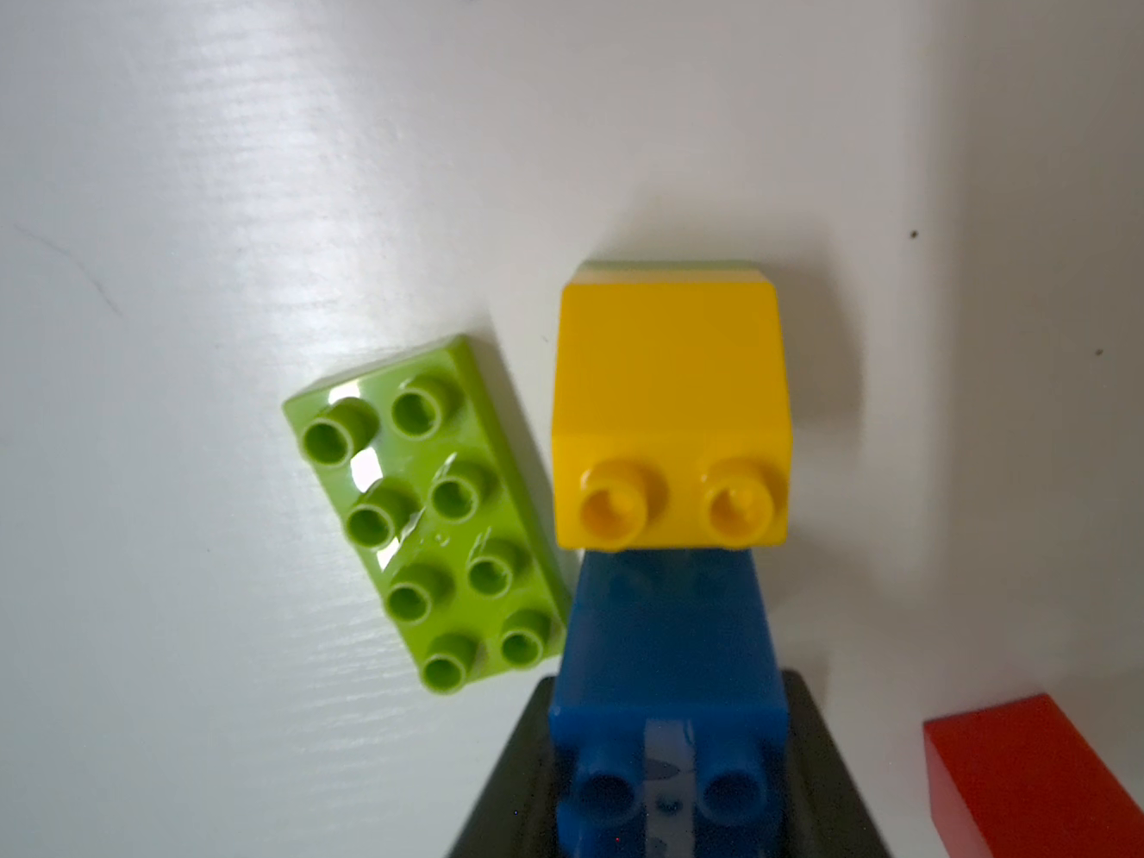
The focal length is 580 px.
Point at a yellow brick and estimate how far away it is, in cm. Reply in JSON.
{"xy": [674, 414], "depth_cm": 8.3}
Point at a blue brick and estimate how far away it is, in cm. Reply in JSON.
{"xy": [668, 702], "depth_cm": 7.3}
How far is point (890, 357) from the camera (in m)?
0.114
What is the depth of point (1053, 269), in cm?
11.0
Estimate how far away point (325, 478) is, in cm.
10.5
